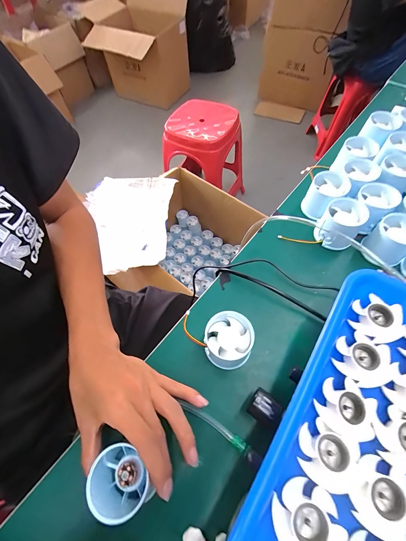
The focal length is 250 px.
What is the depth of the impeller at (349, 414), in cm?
19.7
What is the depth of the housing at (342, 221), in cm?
34.6
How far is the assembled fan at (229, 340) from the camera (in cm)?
27.7
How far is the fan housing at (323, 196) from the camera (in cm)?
37.5
